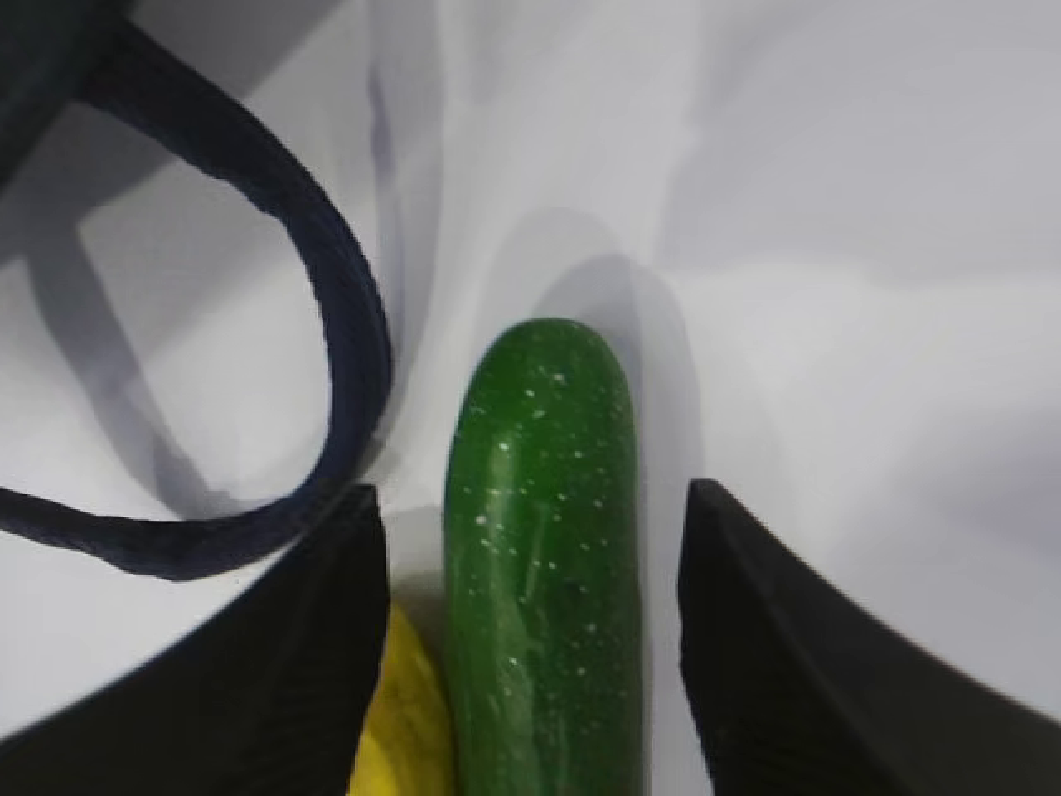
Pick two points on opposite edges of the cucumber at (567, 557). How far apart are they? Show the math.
Physical size ≈ 4.1 cm
Edges: (445, 559), (637, 556)
Size in pixels = √((637 − 445)² + (559 − 556)²) = 192 px
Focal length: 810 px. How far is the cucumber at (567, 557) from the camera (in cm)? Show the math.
Depth = focal length × physical size / size in pixels = 810 × 4.1 / 192 = 17.3 cm
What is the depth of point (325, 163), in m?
0.213
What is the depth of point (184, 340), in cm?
22.3
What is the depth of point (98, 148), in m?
0.222
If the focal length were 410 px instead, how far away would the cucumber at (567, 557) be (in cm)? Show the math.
Depth = focal length × physical size / size in pixels = 410 × 4.1 / 192 = 8.8 cm
